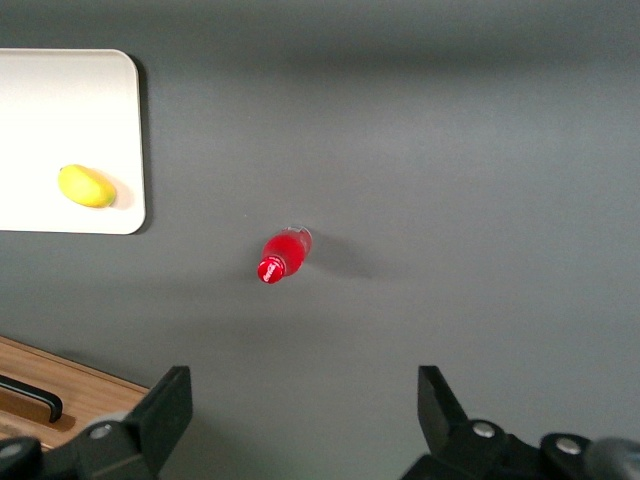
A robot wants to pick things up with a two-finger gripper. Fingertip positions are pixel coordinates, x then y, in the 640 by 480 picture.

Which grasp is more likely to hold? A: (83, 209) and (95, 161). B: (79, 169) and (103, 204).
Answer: A

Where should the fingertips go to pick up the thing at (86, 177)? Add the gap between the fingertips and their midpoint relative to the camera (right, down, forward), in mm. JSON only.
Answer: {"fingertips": [[74, 160], [107, 212]], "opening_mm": 89, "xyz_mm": [-351, -81, 575]}

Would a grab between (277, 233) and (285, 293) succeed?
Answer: Yes

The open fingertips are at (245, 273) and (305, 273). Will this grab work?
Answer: Yes

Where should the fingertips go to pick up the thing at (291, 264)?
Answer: [[244, 263], [305, 262]]

